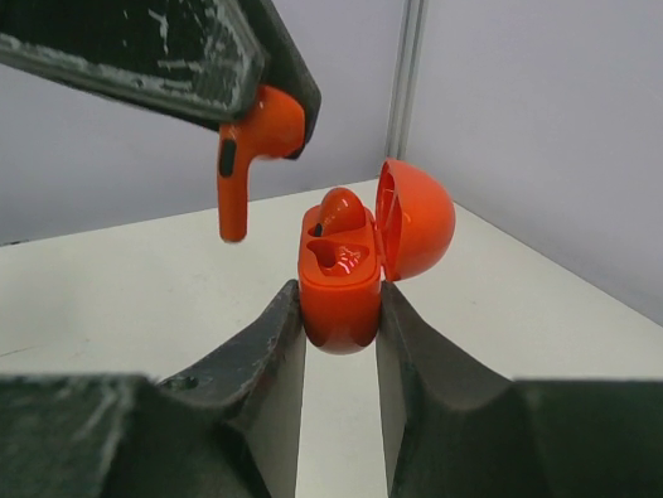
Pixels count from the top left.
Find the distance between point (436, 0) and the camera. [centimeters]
The camera is separated from point (436, 0) by 79.3 centimeters.
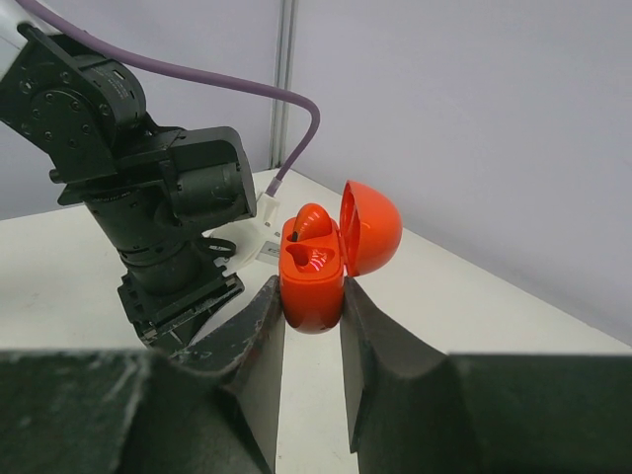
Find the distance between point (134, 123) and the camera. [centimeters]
The camera is separated from point (134, 123) by 25.9 centimeters.
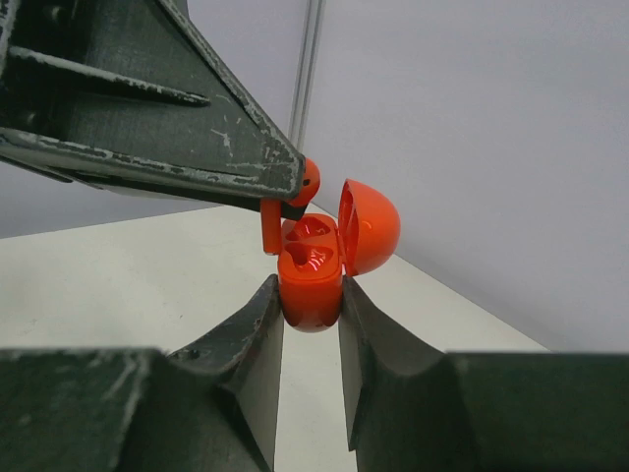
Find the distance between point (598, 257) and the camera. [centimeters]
The camera is separated from point (598, 257) by 52.4 centimeters.
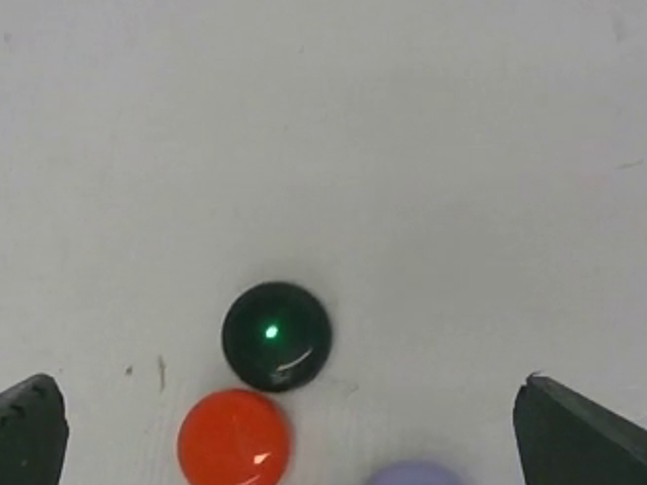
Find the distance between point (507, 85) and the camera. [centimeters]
The camera is separated from point (507, 85) by 36.8 centimeters.
